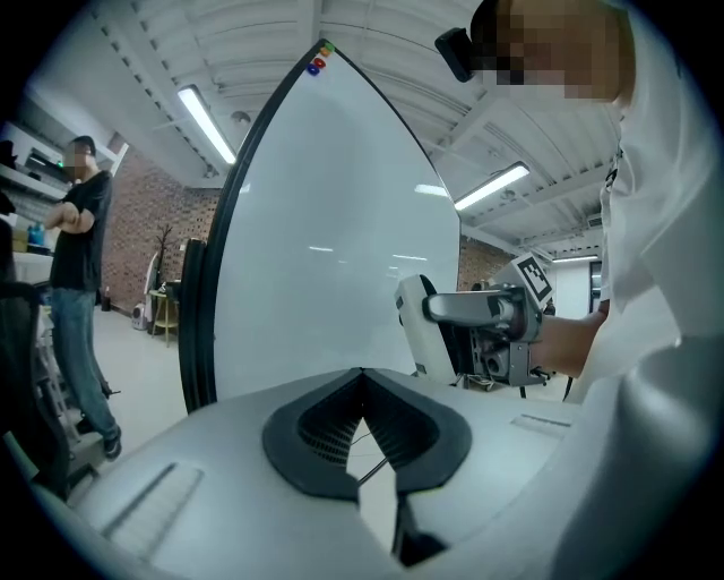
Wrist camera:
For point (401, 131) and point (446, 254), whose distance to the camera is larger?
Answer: Point (446, 254).
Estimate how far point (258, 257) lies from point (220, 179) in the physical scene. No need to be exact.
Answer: 4286 mm.
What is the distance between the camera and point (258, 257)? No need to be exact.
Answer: 215 mm.
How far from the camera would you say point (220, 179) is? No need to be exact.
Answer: 2566 mm.
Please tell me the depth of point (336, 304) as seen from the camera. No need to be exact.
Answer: 335 mm.
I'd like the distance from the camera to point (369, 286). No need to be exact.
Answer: 408 mm.
